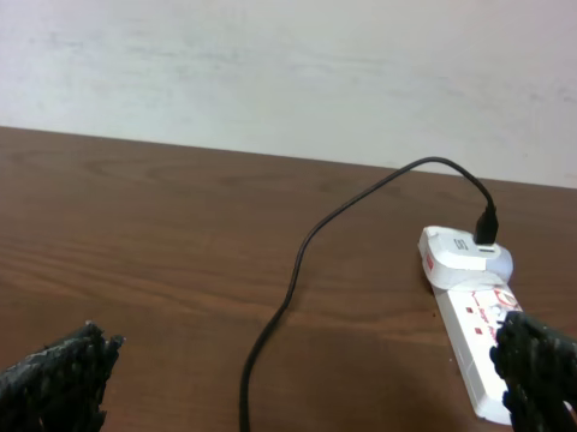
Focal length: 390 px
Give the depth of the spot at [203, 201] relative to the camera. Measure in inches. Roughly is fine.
19 inches
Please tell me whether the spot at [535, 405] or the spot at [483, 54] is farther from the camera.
the spot at [483, 54]
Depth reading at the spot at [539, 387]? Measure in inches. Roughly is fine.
3 inches
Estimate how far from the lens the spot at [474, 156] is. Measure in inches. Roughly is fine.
23 inches
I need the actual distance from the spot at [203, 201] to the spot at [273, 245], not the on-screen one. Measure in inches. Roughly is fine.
5 inches
